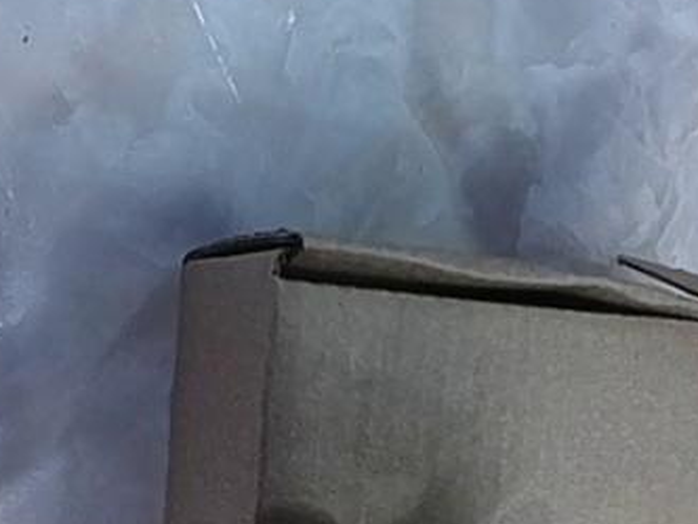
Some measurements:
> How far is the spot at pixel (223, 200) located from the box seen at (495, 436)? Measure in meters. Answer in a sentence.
It's about 0.08 m.
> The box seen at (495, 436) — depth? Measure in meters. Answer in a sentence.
Its depth is about 0.11 m.
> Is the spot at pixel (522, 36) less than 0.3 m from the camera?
yes
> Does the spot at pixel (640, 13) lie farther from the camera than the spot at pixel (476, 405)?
yes
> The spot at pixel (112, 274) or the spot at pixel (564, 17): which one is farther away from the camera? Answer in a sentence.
That would be the spot at pixel (564, 17).
